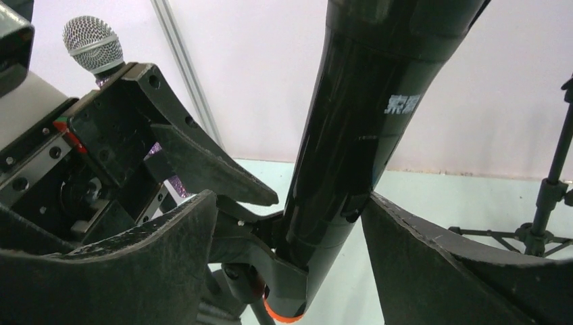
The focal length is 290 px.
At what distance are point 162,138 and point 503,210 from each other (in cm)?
59.1

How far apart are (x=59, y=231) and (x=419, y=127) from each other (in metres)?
0.654

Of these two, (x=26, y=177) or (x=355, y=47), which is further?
(x=26, y=177)

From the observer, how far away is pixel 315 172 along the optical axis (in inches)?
4.56

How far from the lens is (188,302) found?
109 mm

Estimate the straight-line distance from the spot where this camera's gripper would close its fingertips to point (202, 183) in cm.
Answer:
7.7

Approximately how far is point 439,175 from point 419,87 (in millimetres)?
633

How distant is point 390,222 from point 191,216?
0.075 meters

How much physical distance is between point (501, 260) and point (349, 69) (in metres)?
0.063

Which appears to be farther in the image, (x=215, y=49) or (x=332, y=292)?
(x=215, y=49)

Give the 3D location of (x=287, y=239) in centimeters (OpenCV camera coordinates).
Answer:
(-0.1, 3.8, 14.8)

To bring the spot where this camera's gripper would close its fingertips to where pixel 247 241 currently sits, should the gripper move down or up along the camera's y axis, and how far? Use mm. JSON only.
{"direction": "down", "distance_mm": 26}

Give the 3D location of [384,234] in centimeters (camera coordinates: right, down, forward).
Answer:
(3.7, 2.8, 11.3)

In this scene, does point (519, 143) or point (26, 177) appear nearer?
point (26, 177)

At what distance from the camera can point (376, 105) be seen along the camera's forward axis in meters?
0.094

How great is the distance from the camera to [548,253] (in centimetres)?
42.5

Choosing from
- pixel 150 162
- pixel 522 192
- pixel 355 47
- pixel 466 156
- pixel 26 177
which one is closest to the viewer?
pixel 355 47

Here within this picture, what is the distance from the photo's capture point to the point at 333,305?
44.6 centimetres

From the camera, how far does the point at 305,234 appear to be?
0.136m

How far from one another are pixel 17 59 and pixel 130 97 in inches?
2.01

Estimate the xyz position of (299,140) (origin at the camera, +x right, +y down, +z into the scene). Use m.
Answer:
(0.030, -0.064, 0.813)

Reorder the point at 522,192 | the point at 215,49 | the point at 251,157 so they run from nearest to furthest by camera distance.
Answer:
the point at 522,192, the point at 215,49, the point at 251,157

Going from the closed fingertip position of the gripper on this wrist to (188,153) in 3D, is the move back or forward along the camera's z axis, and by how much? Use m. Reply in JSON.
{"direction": "forward", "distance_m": 0.034}

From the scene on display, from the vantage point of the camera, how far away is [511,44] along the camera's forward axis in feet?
1.623

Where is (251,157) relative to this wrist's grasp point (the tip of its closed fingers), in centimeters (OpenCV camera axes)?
(-12.2, -3.7, 79.4)

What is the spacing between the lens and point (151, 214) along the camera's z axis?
19.1cm

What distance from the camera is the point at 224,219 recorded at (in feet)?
0.567
